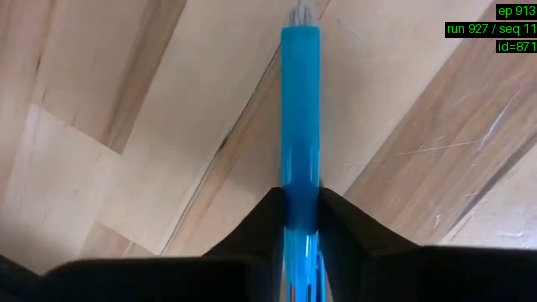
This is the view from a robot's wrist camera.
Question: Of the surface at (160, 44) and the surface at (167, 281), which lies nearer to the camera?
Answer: surface at (167, 281)

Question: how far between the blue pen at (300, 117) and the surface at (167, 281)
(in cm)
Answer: 5.8

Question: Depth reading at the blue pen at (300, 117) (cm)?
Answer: 8.2

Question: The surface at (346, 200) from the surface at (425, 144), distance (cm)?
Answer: 3.1

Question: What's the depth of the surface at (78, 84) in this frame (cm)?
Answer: 9.0

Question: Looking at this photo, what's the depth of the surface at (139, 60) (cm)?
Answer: 8.6

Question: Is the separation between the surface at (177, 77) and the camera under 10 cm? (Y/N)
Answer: Y

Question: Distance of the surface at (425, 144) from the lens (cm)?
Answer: 8.7

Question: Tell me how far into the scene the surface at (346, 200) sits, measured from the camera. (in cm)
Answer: 9.0

